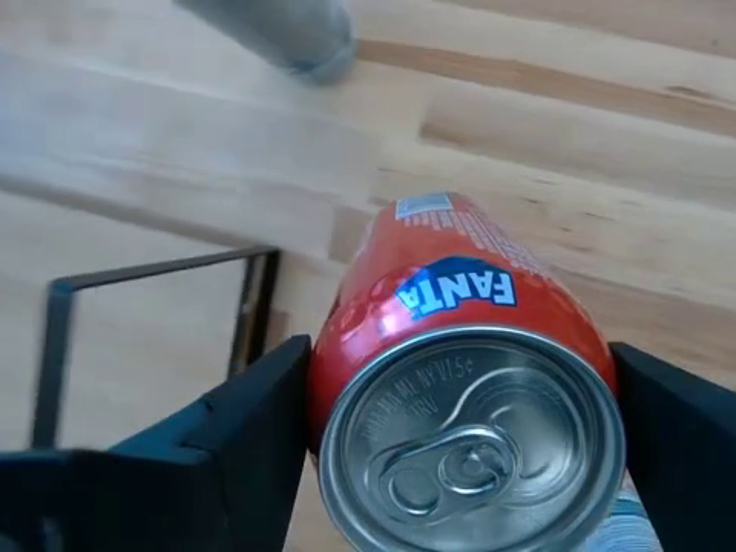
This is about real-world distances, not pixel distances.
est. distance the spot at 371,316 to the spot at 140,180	343 mm
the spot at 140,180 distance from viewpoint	381 mm
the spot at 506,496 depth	87 mm
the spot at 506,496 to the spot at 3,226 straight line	390 mm
